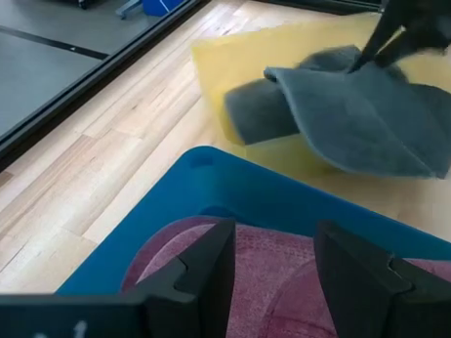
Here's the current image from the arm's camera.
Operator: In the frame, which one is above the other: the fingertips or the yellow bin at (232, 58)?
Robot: The yellow bin at (232, 58)
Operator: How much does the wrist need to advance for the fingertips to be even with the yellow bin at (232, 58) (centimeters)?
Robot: 43
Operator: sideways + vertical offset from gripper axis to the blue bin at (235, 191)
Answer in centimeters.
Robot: left 2, then down 5
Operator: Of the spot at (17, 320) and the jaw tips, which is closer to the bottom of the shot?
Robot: The spot at (17, 320)
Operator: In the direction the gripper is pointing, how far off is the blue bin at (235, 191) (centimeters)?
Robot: 17
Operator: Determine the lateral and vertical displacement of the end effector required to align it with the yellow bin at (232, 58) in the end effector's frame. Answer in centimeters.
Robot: left 3, then up 7
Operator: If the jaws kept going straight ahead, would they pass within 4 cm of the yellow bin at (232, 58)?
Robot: No
